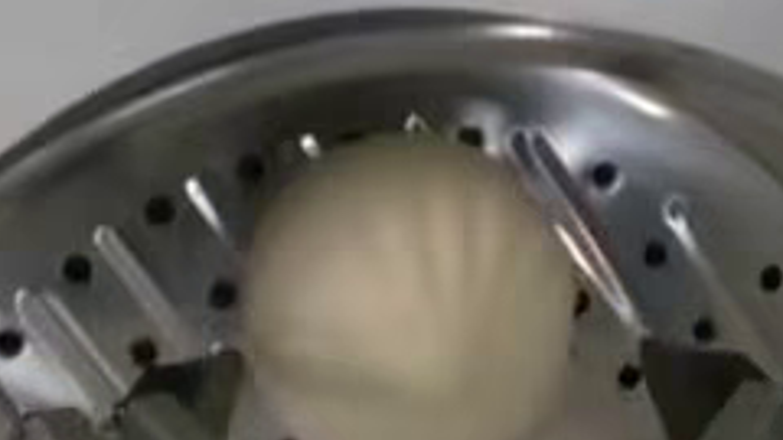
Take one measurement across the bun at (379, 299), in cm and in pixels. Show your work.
Real span ≈ 7.2 cm
Edges: (243, 299), (575, 299)
Span in pixels = 575 - 243 = 332 px
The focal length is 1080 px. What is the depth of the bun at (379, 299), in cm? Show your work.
Distance from the camera = focal length × real span / span in pixels = 1080 × 7.2 / 332 = 23.4 cm
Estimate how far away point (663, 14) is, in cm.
42.3
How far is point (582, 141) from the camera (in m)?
0.26
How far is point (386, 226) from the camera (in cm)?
22.0
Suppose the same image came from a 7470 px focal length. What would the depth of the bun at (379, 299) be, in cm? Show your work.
Distance from the camera = focal length × real span / span in pixels = 7470 × 7.2 / 332 = 162.0 cm
